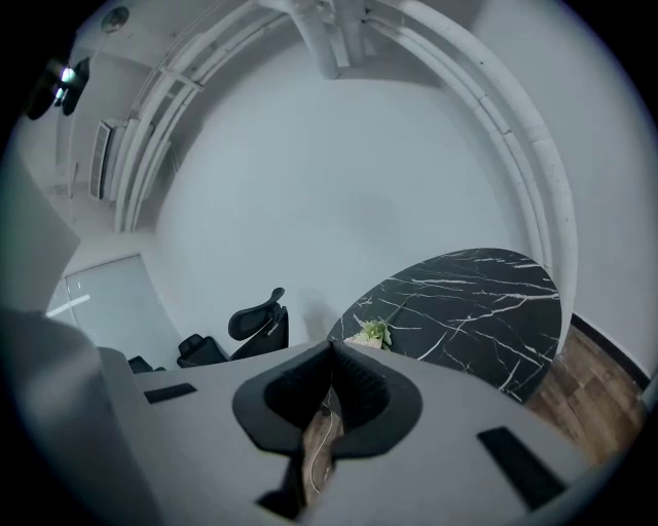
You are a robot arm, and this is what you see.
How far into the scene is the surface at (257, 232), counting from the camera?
Approximately 104.4 cm.
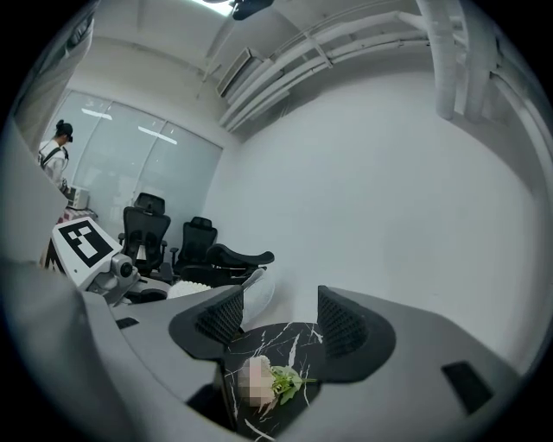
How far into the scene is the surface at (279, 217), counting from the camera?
Approximately 110.2 cm.
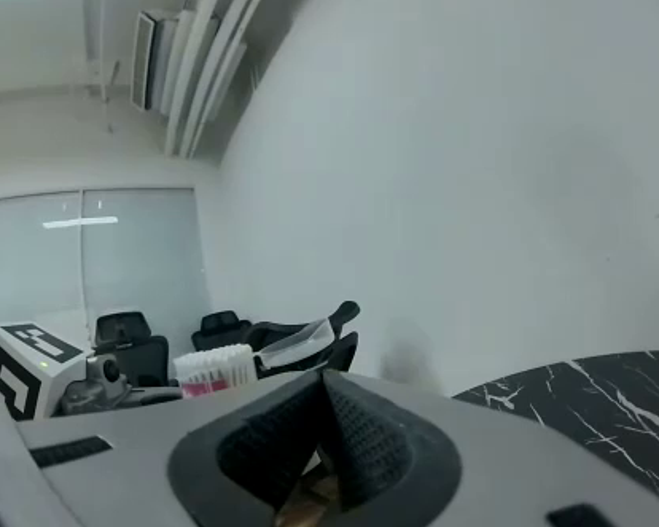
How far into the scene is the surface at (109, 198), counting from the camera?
Approximately 170.7 cm.
